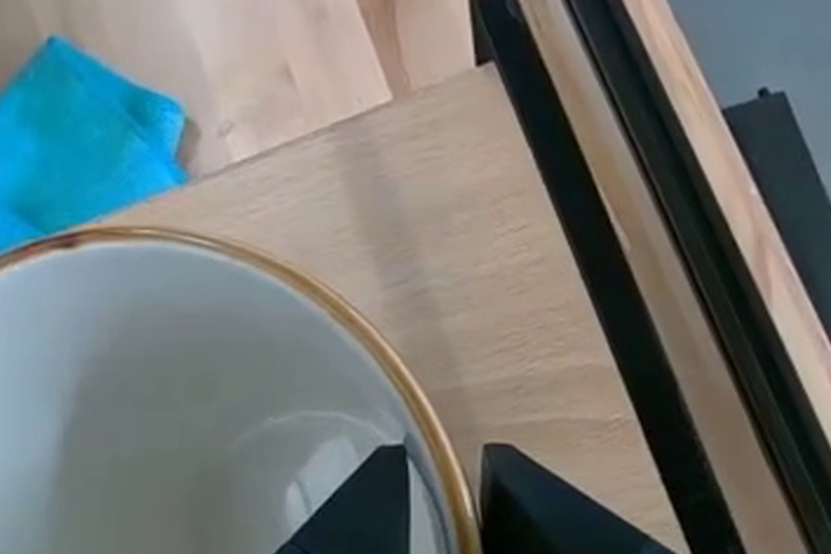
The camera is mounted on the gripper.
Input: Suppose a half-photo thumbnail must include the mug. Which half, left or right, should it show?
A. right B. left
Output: B. left
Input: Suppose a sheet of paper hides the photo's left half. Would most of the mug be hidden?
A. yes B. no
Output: A. yes
